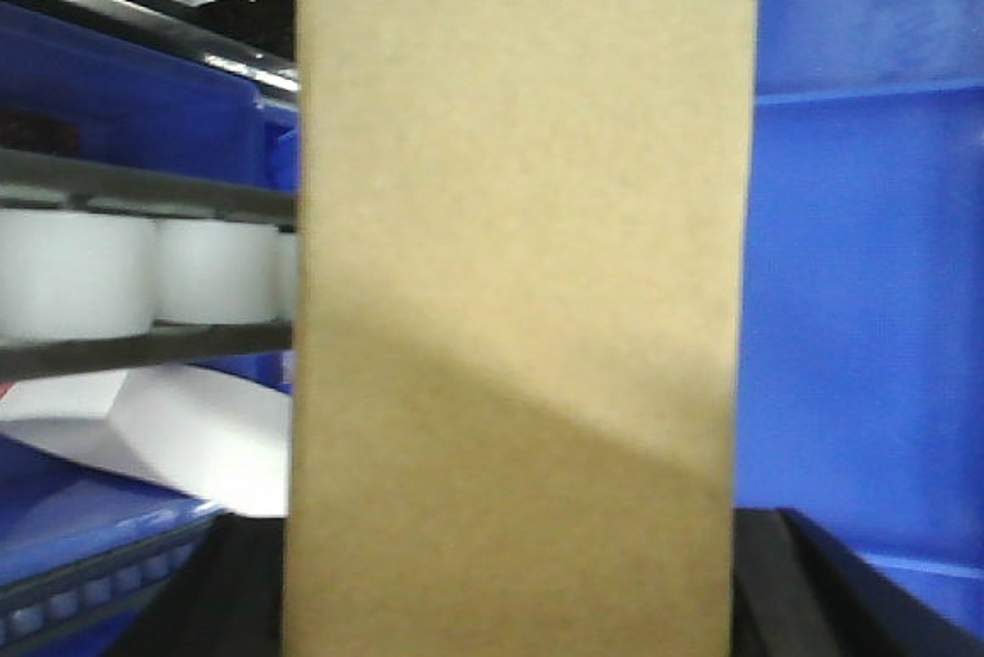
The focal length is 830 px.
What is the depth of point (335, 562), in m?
0.087
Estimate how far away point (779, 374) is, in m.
0.254
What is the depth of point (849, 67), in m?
0.243
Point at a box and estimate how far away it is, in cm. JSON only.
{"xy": [521, 352], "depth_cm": 8.6}
